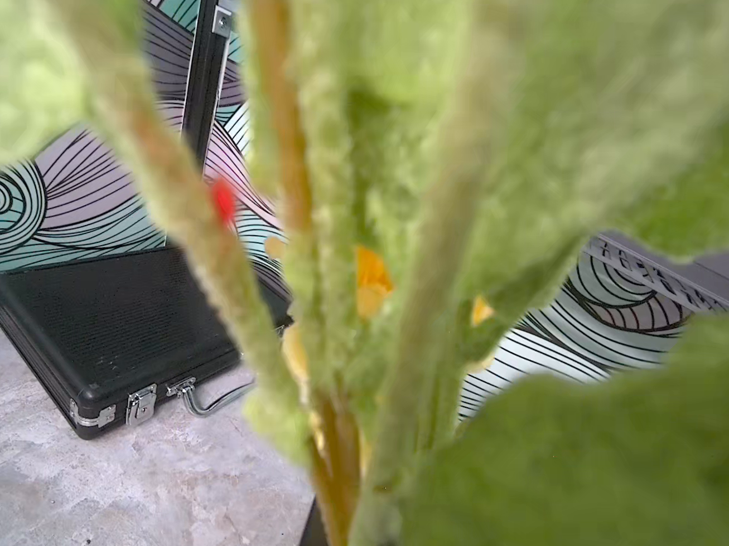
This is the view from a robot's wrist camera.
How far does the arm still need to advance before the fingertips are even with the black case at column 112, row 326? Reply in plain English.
Roughly 29.3 cm.

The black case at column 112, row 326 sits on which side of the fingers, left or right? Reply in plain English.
That's left.

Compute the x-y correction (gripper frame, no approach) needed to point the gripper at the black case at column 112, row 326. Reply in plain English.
The gripper should go 25.3 cm left and 12.2 cm down.

